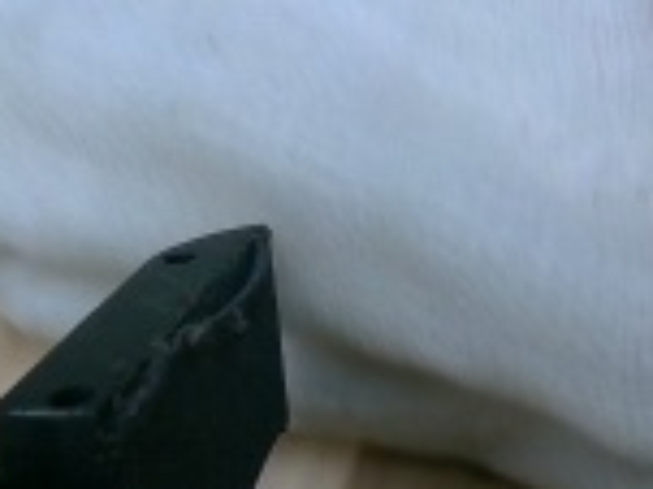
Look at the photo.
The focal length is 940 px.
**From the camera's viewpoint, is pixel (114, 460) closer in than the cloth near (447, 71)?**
Yes

